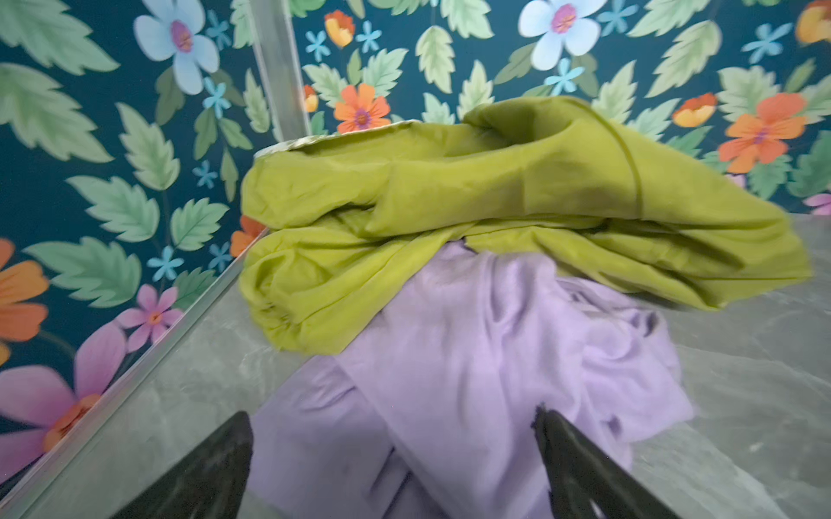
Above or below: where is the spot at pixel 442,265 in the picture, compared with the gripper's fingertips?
above
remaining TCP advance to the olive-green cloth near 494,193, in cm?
9.8 cm
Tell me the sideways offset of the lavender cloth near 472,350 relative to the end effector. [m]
right by 0.040 m
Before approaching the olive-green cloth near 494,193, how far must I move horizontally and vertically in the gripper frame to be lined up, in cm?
right by 5.5 cm, up by 4.8 cm
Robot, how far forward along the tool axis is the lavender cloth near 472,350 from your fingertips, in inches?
2.3 in
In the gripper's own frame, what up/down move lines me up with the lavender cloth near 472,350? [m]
down by 0.022 m
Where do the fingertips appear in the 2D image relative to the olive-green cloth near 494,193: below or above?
below
